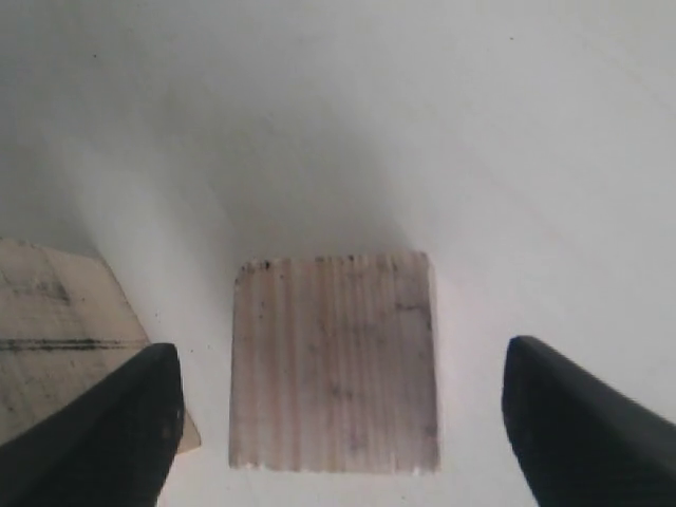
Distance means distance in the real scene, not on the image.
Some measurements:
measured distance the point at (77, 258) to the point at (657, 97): 21cm
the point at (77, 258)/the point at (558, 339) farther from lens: the point at (77, 258)
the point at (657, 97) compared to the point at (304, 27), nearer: the point at (657, 97)
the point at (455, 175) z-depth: 18cm
